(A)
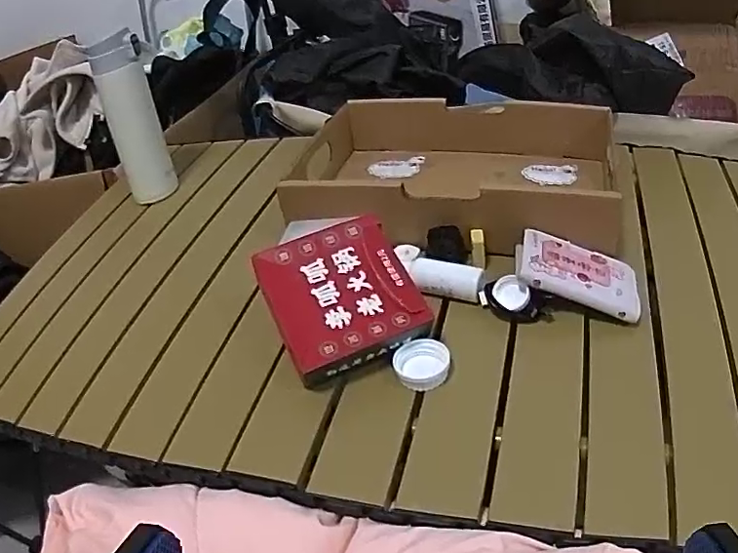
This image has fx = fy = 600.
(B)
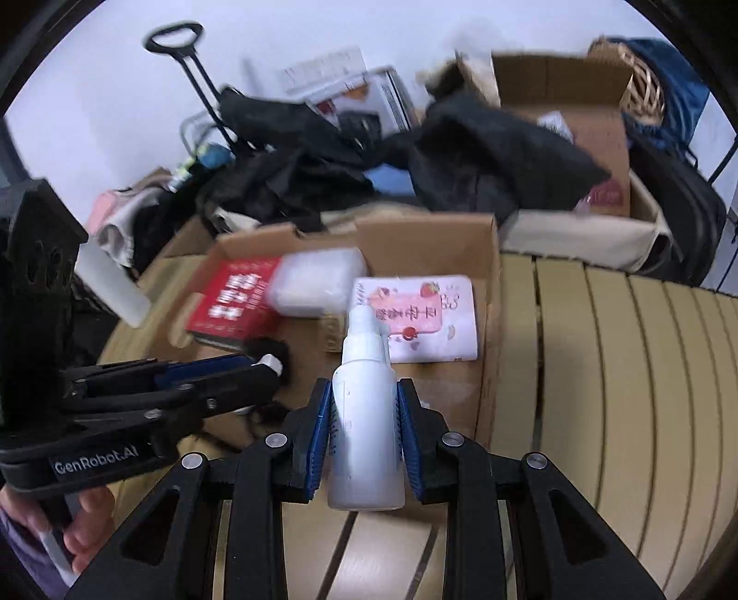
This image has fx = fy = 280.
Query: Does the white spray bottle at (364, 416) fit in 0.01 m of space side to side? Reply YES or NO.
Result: NO
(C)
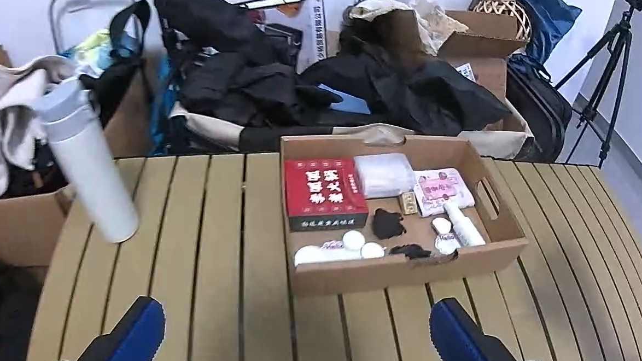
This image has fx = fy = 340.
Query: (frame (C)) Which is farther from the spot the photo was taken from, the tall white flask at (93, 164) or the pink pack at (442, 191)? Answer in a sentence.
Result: The pink pack, it's more distant.
